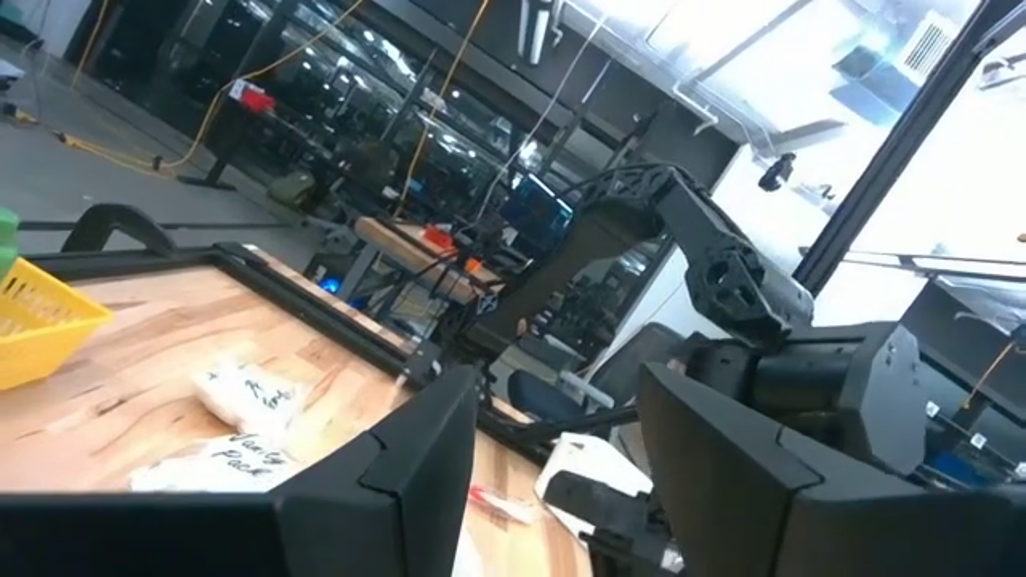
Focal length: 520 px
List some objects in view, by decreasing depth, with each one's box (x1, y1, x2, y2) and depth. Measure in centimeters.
1. black office chair: [508, 322, 685, 422]; 243.4 cm
2. wooden workbench: [353, 216, 499, 303]; 201.7 cm
3. white plastic packet: [194, 361, 305, 444]; 42.8 cm
4. wooden workbench: [0, 268, 590, 577]; 38.7 cm
5. yellow plastic basket: [0, 258, 112, 389]; 36.7 cm
6. white plastic packet: [130, 434, 301, 492]; 35.1 cm

